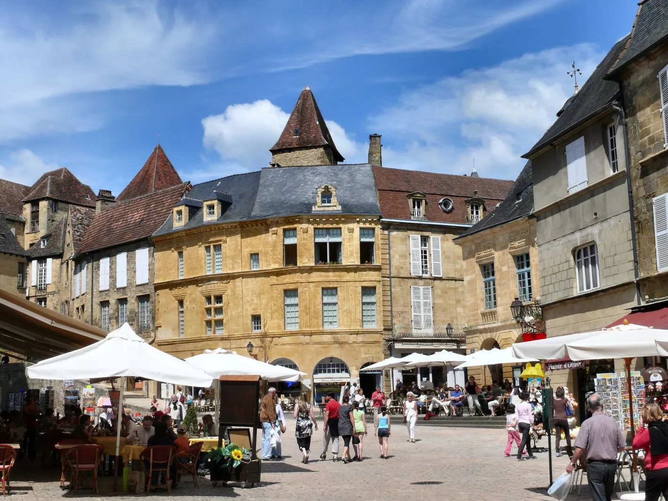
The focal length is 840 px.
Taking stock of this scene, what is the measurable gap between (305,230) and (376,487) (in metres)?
26.6

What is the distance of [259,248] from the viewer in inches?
1562

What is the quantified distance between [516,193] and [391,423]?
33.1 ft

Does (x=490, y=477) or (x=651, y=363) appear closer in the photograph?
(x=490, y=477)

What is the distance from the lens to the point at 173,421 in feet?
71.1

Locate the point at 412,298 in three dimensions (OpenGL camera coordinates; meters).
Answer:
(3.65, -2.24, -39.26)

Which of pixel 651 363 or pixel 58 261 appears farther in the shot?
pixel 58 261

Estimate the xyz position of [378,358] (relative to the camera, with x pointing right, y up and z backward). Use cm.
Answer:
(200, -489, -3816)

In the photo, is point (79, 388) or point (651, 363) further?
point (79, 388)

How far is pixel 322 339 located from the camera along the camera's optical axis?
38093 millimetres

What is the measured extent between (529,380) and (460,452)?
740 centimetres

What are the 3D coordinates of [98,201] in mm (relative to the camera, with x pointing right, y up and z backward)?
(-14761, 3067, -52713)

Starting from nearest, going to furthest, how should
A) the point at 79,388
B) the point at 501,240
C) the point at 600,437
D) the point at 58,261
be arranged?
1. the point at 600,437
2. the point at 501,240
3. the point at 79,388
4. the point at 58,261

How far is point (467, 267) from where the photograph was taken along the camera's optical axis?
33326 mm

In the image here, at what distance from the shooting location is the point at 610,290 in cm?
1931

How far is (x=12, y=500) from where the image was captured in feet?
36.2

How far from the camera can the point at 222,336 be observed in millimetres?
39831

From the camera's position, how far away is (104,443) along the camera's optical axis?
528 inches

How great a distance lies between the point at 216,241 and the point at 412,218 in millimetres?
9492

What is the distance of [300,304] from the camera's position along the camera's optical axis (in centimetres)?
3859

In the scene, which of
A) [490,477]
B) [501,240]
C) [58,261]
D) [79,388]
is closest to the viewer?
[490,477]

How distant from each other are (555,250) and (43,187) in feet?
161

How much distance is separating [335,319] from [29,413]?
20.5m
